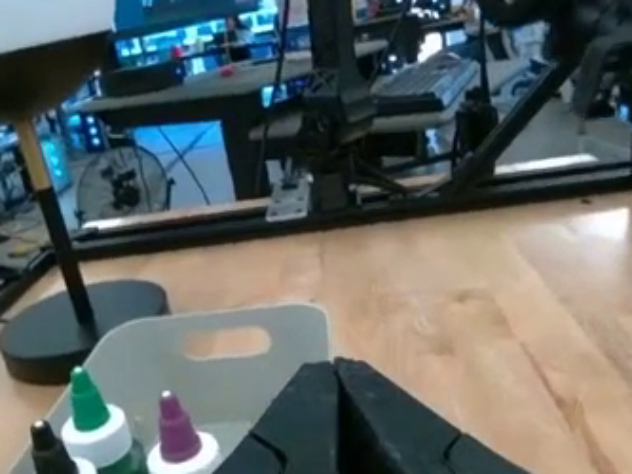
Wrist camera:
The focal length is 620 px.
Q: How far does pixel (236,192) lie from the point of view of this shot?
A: The camera is 1.170 meters from pixel (236,192).
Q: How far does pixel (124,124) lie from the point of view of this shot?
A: The camera is 1.260 meters from pixel (124,124).
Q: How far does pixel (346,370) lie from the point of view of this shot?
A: The camera is 0.099 meters from pixel (346,370).
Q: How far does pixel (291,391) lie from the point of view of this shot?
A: The camera is 0.089 meters from pixel (291,391).
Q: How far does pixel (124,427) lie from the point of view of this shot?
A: The camera is 0.248 meters from pixel (124,427).
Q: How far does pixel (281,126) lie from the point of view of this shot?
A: The camera is 1.103 meters from pixel (281,126).
